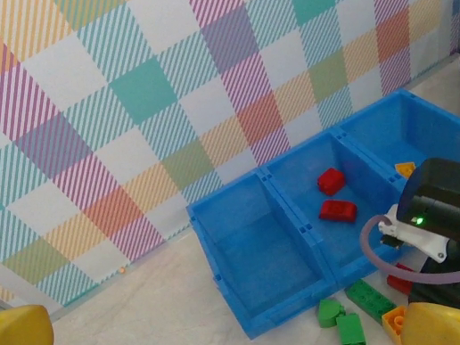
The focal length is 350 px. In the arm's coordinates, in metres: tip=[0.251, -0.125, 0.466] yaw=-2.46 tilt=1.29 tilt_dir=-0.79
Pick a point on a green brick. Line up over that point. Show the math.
Green brick: pixel (351, 336)
Spot straight below the gripper: below the picture
Offset right in the picture ≈ 0.035 m
Offset up in the picture ≈ 0.165 m
Picture right, in the arm's axes = (cos(yaw), sin(yaw)) = (cos(-2.46), sin(-2.46)) = (-0.777, -0.630)
Picture up, in the arm's axes = (-sin(yaw), cos(yaw)) = (0.630, -0.777)
Move = offset right * picture right + offset up * picture up = 0.035 * (-0.777, -0.630) + 0.165 * (0.630, -0.777) = (0.077, -0.150) m
Target = tip + move = (0.251, -0.125) + (0.077, -0.150) = (0.328, -0.275) m
Length of the move = sqrt(0.077^2 + (-0.150)^2) = 0.169 m
Lined up before the move (within 0.02 m)? 0.169 >= 0.02, so no
